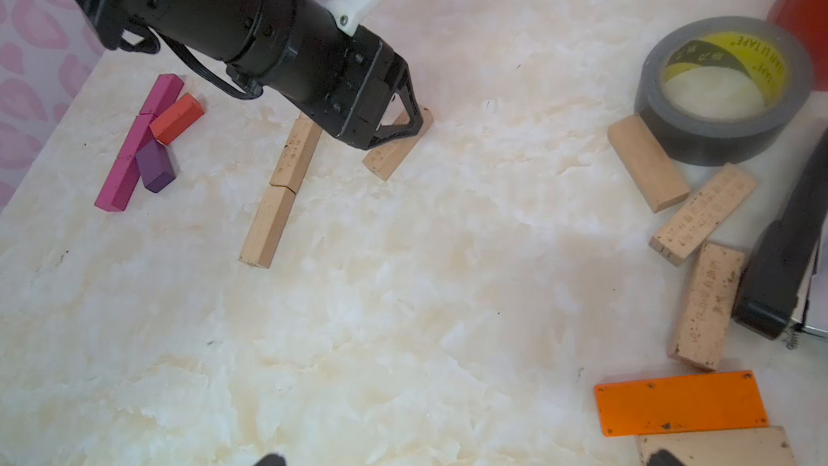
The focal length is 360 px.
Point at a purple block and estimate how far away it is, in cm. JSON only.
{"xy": [153, 156], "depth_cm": 42.4}
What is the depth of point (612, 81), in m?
0.323
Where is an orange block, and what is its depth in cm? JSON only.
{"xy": [700, 402], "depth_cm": 21.5}
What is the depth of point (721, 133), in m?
0.251
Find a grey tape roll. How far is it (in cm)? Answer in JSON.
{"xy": [697, 140], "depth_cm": 26.0}
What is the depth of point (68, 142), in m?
0.504
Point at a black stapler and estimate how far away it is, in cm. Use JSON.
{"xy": [822, 285], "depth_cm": 21.2}
